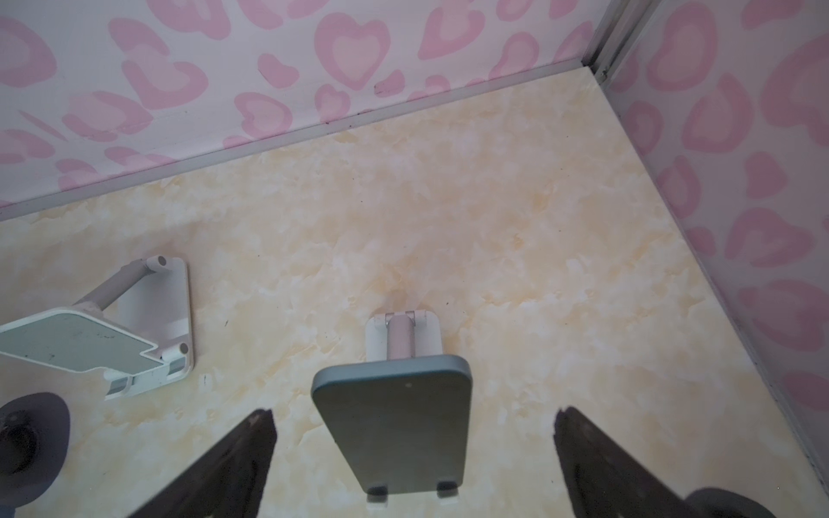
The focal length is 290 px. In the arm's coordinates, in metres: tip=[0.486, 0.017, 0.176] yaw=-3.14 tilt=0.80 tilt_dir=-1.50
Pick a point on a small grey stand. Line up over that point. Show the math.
Small grey stand: pixel (393, 403)
Going straight down, the gripper lands at: (414, 409)
Error right in the image ≈ -0.010 m
Error up in the image ≈ 0.002 m
Image right, in the arm's axes = (cos(yaw), sin(yaw)) = (cos(-3.14), sin(-3.14)) = (-1.000, -0.002)
Image up, in the arm's axes = (-sin(yaw), cos(yaw)) = (0.002, -1.000)
Move = error right × image right + error up × image up = -0.010 × (-1.000, -0.002) + 0.002 × (0.002, -1.000) = (0.010, -0.002) m
New position = tip + move = (0.486, 0.017) + (0.010, -0.002) = (0.496, 0.015) m
Distance to move = √(0.010² + (-0.002)²) = 0.010 m
Already lined up (within 0.02 m)? 0.010 < 0.02, so yes
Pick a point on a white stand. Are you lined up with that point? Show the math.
White stand: pixel (67, 339)
Going straight down, the gripper lands at: (414, 409)
Error right in the image ≈ -0.237 m
Error up in the image ≈ 0.035 m
Image right, in the arm's axes = (cos(yaw), sin(yaw)) = (cos(-3.14), sin(-3.14)) = (-1.000, -0.002)
Image up, in the arm's axes = (-sin(yaw), cos(yaw)) = (0.002, -1.000)
Move = error right × image right + error up × image up = -0.237 × (-1.000, -0.002) + 0.035 × (0.002, -1.000) = (0.237, -0.035) m
New position = tip + move = (0.486, 0.017) + (0.237, -0.035) = (0.723, -0.018) m
Distance to move = √(0.237² + (-0.035)²) = 0.240 m
Lined up (within 0.02 m)? 0.240 ≥ 0.02, so no
